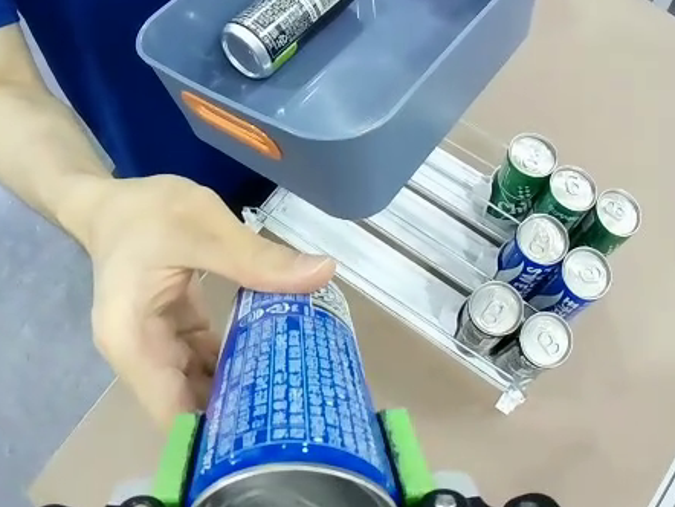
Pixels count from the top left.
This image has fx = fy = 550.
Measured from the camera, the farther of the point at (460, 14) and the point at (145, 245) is the point at (460, 14).
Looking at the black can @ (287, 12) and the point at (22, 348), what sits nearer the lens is the black can @ (287, 12).
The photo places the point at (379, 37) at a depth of 17.1 in.
